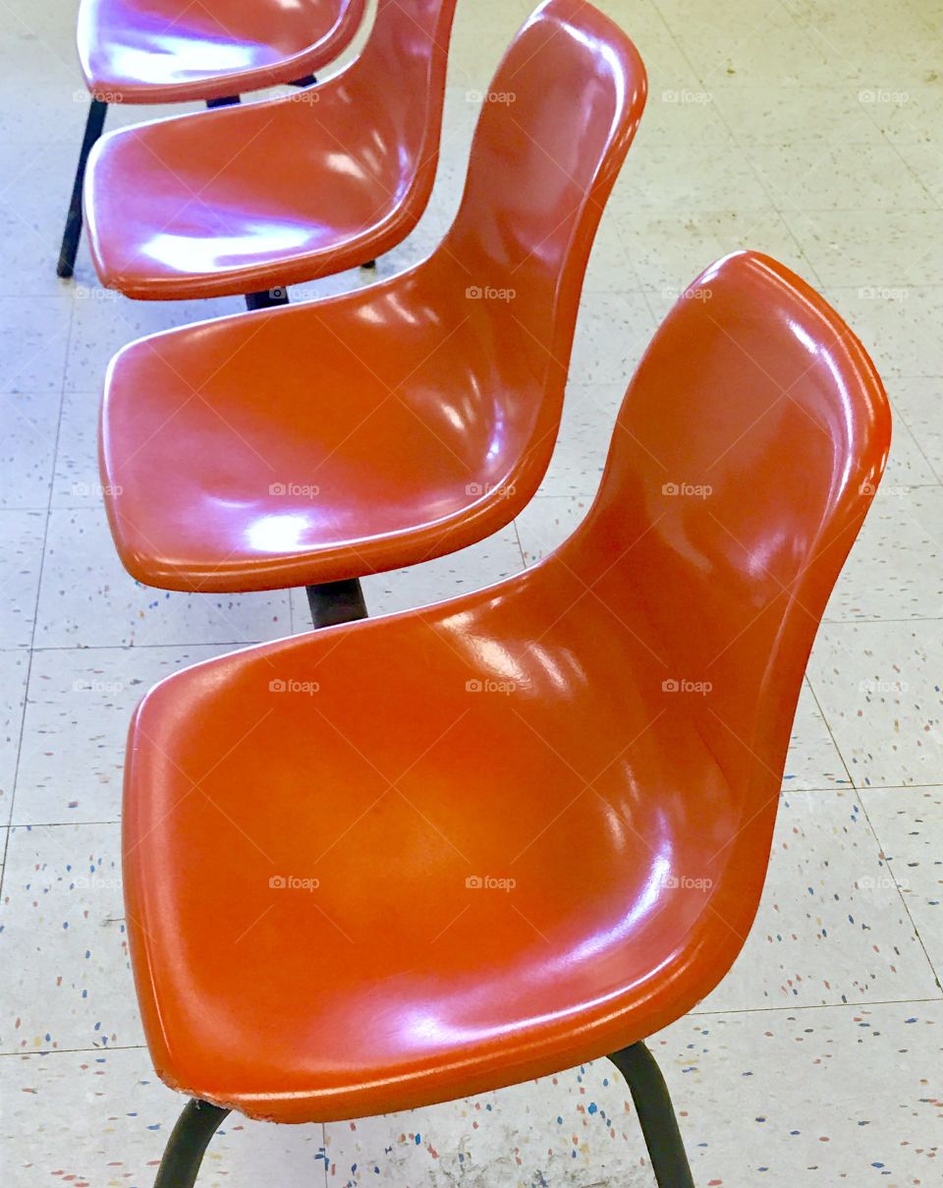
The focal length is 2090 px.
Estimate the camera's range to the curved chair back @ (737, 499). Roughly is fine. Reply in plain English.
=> Measured from the camera, the curved chair back @ (737, 499) is 1.4 meters away.
